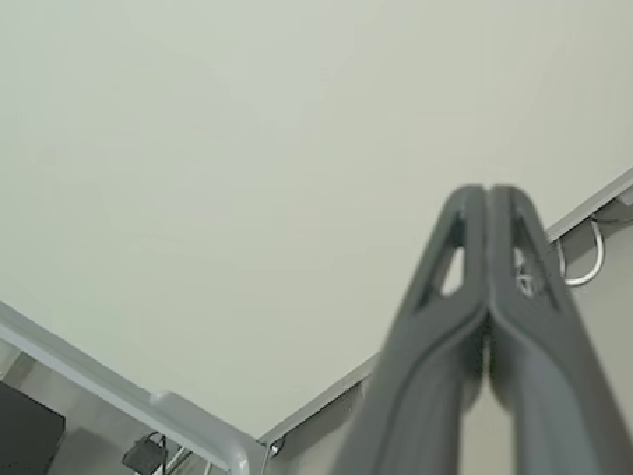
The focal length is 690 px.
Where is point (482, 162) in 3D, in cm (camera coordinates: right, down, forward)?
(19.2, -8.7, 78.9)

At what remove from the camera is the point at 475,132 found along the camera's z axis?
2.520 feet

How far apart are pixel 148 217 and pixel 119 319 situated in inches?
6.92

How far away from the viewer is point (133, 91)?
0.80 meters

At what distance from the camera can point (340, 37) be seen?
0.73m

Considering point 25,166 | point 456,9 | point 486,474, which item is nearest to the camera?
point 456,9

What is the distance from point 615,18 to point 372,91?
0.915ft

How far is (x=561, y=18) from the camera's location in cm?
67.6

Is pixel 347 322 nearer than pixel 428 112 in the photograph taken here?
No

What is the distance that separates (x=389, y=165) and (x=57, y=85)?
0.36 metres

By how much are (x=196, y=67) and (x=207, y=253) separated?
24.9 cm

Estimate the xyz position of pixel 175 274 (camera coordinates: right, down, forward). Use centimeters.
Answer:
(-17.3, 4.4, 94.5)

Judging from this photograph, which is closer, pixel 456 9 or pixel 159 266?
pixel 456 9

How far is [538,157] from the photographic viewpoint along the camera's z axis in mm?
774

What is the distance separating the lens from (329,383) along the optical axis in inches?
40.61

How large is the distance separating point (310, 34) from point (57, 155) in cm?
33.0

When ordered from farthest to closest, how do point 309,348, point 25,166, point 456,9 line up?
point 309,348
point 25,166
point 456,9

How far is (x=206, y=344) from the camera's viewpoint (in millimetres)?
1011

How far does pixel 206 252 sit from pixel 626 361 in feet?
1.73

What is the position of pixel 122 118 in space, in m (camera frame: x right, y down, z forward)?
(-0.210, -0.135, 0.821)

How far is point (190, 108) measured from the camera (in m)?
0.80

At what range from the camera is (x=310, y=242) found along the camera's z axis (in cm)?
88.9

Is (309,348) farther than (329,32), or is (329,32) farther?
(309,348)
